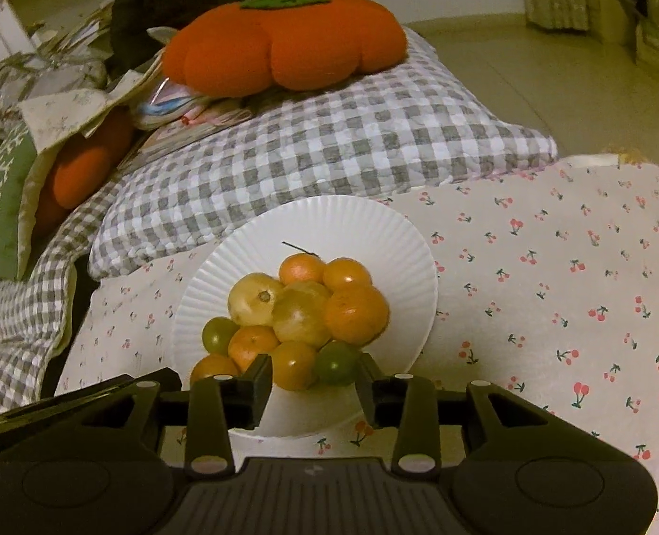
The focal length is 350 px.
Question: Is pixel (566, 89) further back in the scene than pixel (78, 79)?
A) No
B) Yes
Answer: B)

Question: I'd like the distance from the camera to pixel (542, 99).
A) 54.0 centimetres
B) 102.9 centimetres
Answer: B)

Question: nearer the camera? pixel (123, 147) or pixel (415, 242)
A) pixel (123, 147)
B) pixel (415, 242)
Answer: B)

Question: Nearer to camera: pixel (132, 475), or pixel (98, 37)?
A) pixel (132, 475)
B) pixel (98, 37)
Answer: A)

